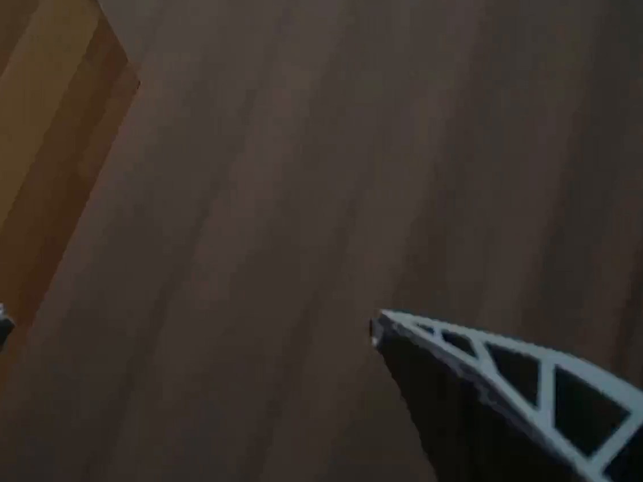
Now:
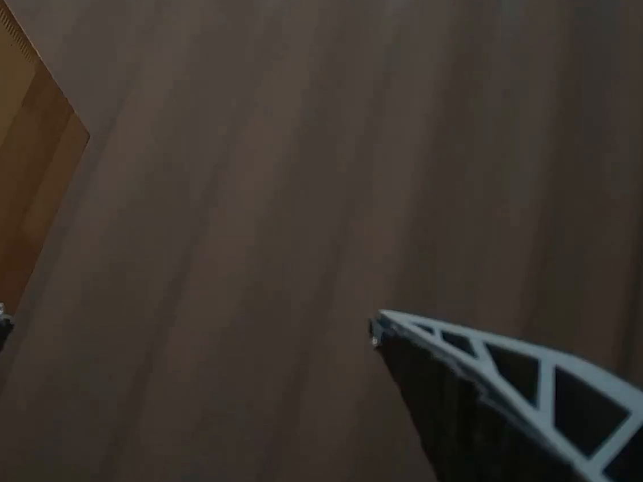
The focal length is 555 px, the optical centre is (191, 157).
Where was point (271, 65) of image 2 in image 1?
[303, 9]
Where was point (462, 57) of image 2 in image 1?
[495, 12]
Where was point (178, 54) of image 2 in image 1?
out of view
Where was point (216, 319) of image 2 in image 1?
[235, 256]
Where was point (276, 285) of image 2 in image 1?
[295, 226]
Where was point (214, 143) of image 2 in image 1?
[242, 85]
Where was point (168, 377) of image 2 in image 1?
[187, 307]
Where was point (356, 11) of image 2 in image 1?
out of view
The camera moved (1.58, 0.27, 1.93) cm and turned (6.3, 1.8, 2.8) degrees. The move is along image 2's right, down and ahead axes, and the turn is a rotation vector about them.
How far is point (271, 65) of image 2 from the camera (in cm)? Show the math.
Match in image 1: (303, 9)
Lens distortion: small
With the camera's turn undone = (303, 9) rotated by (-6.3, -1.8, -2.8) degrees = (277, 69)
Parallax in x = 277 - 271 = 6 px, too small to triangulate
Estimated depth ≈ 107.0 cm
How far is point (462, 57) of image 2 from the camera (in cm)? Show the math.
Match in image 1: (495, 12)
Lens distortion: too large to triangulate
Estimated depth ≈ 102.3 cm
